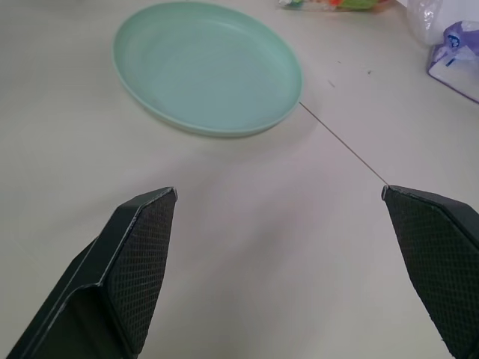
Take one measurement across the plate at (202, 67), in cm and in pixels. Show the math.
Actual size ~ 19.7 cm
Edges: (114, 41), (299, 96)
Size in pixels = sqrt((299 - 114)**2 + (96 - 41)**2) = 193 px
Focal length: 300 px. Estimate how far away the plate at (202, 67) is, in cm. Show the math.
Depth = focal length * actual size / size in pixels = 300 * 19.7 / 193 = 30.6 cm
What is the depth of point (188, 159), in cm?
26.4
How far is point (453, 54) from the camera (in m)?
0.465
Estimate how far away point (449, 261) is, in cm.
6.9
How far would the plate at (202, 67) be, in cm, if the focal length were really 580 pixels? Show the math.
Depth = focal length * actual size / size in pixels = 580 * 19.7 / 193 = 59.2 cm
